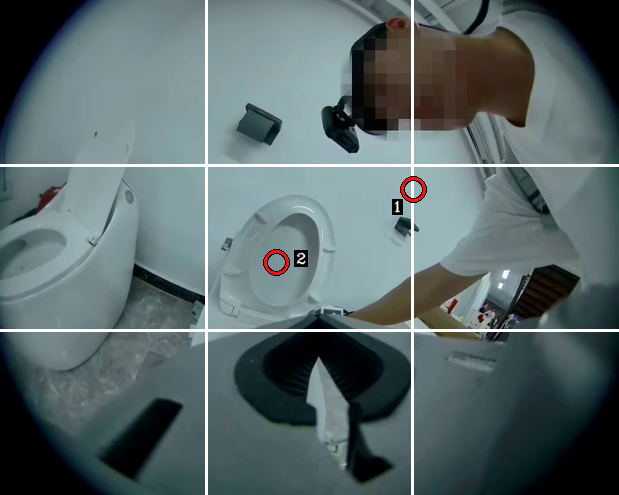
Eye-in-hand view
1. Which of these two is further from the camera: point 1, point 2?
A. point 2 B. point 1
B.
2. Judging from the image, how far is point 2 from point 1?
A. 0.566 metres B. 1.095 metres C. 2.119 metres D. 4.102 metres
B.
